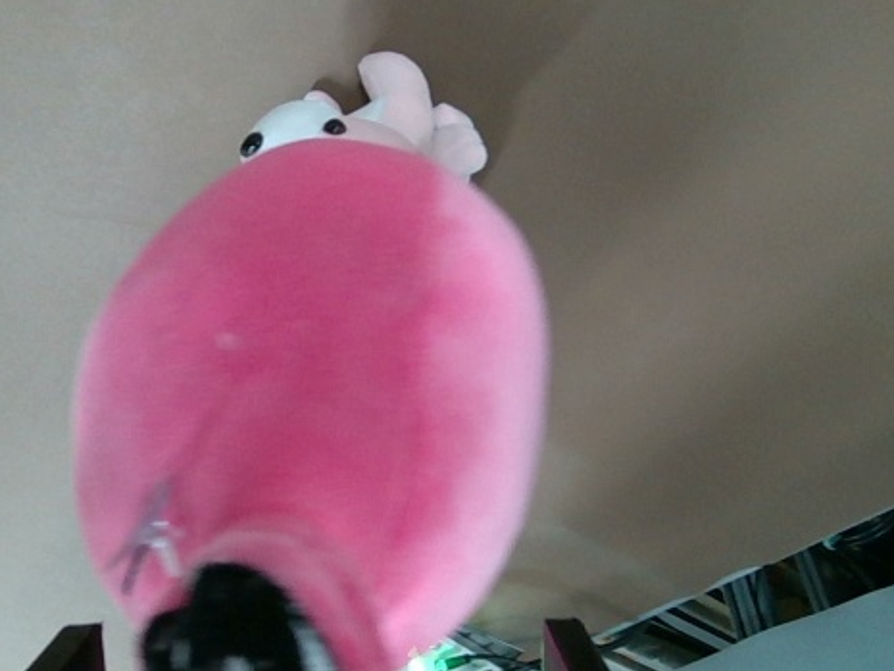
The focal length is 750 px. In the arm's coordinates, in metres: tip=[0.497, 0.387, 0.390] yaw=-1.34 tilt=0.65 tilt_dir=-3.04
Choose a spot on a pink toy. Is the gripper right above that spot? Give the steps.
Pink toy: pixel (312, 391)
Spot straight below the gripper: (411, 15)
Error right in the image ≈ -0.009 m
Error up in the image ≈ 0.025 m, after correcting for the viewing angle (in raw pixels, the point is below the landing spot)
Image right, in the arm's axes = (cos(yaw), sin(yaw)) = (cos(-1.34), sin(-1.34)) = (0.229, -0.973)
Image up, in the arm's axes = (-sin(yaw), cos(yaw)) = (0.973, 0.229)
Move = error right × image right + error up × image up = -0.009 × (0.229, -0.973) + 0.025 × (0.973, 0.229) = (0.022, 0.014) m
Goal = tip + move = (0.497, 0.387) + (0.022, 0.014) = (0.519, 0.401) m
Length of the move = √(0.022² + 0.014²) = 0.026 m
Lined up (within 0.02 m)? 0.026 ≥ 0.02, so no
